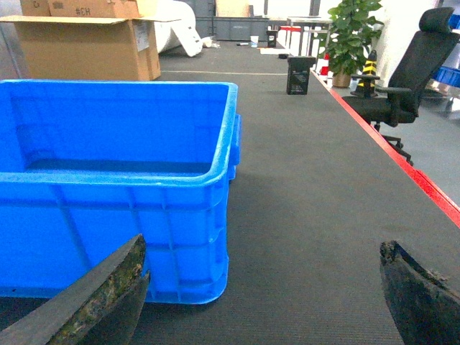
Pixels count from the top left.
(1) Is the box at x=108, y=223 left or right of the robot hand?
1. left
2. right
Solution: 1
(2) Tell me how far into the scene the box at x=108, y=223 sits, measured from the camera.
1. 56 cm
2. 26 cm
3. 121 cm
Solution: 2
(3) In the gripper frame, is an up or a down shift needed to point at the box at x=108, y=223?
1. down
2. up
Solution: 1
